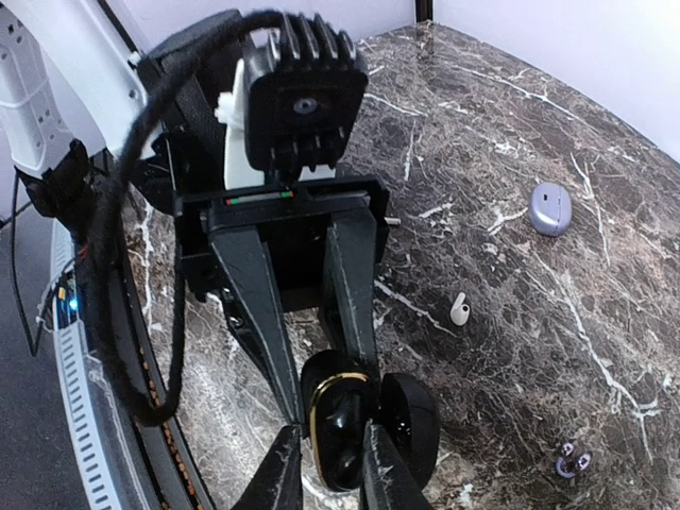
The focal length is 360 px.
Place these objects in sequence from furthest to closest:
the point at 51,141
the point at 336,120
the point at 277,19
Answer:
1. the point at 51,141
2. the point at 336,120
3. the point at 277,19

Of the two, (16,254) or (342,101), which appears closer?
(342,101)

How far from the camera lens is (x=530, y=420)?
235mm

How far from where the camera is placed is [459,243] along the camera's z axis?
338 millimetres

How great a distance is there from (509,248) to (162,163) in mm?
311

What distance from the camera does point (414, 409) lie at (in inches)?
3.84

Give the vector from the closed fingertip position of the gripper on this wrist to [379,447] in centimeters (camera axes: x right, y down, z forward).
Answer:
(1.1, -0.7, -1.6)

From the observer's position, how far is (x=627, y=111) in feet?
1.356

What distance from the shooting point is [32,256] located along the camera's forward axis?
16.96 inches

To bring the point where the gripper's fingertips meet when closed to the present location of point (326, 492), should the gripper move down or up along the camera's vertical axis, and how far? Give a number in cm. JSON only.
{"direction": "down", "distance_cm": 12.4}

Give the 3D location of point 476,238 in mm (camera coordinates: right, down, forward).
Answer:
(144, -17, 337)

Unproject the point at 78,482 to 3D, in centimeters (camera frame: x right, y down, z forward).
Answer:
(-24.1, 21.7, 24.3)

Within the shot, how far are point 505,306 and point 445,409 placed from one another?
106mm

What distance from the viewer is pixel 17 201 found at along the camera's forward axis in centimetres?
51.3

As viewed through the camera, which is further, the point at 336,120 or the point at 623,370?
the point at 623,370

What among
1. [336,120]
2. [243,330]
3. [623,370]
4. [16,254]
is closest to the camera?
[336,120]

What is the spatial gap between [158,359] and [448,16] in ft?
2.694

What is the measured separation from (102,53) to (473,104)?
460 mm

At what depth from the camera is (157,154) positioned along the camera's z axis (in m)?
0.218

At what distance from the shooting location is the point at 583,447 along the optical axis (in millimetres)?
212

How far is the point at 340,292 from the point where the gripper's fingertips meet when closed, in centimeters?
5.9

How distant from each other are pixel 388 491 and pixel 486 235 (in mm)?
319

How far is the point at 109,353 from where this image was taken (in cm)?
8.8

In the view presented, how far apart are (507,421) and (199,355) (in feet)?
0.887

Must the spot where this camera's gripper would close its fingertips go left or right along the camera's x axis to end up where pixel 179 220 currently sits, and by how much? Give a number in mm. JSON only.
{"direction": "left", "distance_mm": 66}

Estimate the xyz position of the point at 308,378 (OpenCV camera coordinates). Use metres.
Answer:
(-0.007, 0.041, 0.116)

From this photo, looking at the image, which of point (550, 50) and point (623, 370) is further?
point (550, 50)
